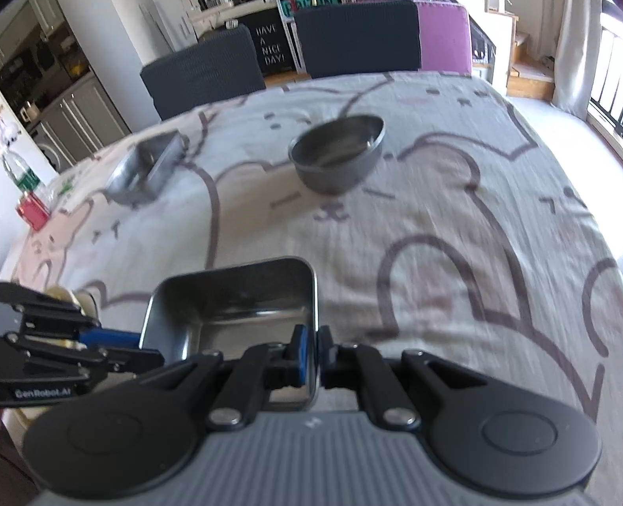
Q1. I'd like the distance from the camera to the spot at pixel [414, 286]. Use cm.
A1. About 23.3 cm from the camera.

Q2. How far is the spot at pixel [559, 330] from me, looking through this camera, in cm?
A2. 17.6 cm or so.

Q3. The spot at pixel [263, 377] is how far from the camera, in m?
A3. About 0.079 m from the camera.

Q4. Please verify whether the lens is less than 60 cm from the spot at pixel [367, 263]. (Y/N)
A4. Y

